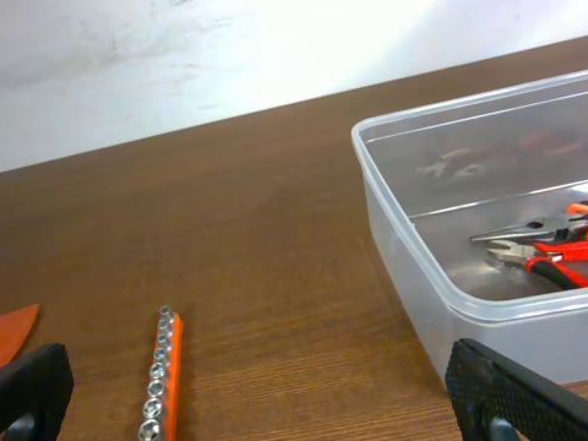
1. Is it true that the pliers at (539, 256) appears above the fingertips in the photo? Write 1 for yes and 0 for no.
1
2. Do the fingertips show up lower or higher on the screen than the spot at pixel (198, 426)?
higher
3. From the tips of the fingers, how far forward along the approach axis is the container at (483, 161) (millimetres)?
238 mm
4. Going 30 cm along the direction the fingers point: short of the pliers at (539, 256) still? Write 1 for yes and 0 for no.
0
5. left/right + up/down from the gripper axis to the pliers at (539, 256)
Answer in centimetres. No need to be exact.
20 cm right and 8 cm down
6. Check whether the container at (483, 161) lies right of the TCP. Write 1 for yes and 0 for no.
1
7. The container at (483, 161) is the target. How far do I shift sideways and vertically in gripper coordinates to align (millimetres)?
178 mm right and 24 mm down
